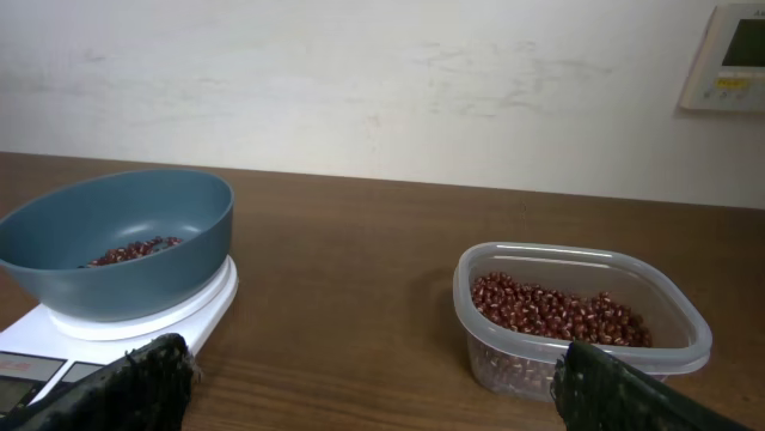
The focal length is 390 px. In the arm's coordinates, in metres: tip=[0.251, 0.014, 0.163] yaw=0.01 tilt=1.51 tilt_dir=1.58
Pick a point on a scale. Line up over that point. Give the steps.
Scale: pixel (56, 346)
Where the gripper would land: below the picture
Offset right in the picture ≈ -0.242 m
Offset up in the picture ≈ 0.140 m
Picture right, in the arm's axes = (cos(yaw), sin(yaw)) = (cos(0.01), sin(0.01)) = (1.000, 0.010)
Picture up, in the arm's axes = (-sin(yaw), cos(yaw)) = (-0.010, 1.000)
Move = offset right × picture right + offset up × picture up = -0.242 × (1.000, 0.010) + 0.140 × (-0.010, 1.000) = (-0.243, 0.138) m
Target = tip + move = (0.251, 0.014) + (-0.243, 0.138) = (0.008, 0.152) m
Distance to move = √((-0.243)² + 0.138²) = 0.279 m
Lined up before moving (within 0.02 m)? 0.279 ≥ 0.02, so no
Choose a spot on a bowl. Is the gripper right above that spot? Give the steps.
Bowl: pixel (117, 210)
Where the gripper would land: below the picture
Offset right in the picture ≈ -0.254 m
Offset up in the picture ≈ 0.264 m
Picture right, in the arm's axes = (cos(yaw), sin(yaw)) = (cos(0.01), sin(0.01)) = (1.000, 0.010)
Picture up, in the arm's axes = (-sin(yaw), cos(yaw)) = (-0.010, 1.000)
Move = offset right × picture right + offset up × picture up = -0.254 × (1.000, 0.010) + 0.264 × (-0.010, 1.000) = (-0.257, 0.261) m
Target = tip + move = (0.251, 0.014) + (-0.257, 0.261) = (-0.006, 0.275) m
Distance to move = √((-0.257)² + 0.261²) = 0.366 m
Lined up (within 0.02 m)? 0.366 ≥ 0.02, so no
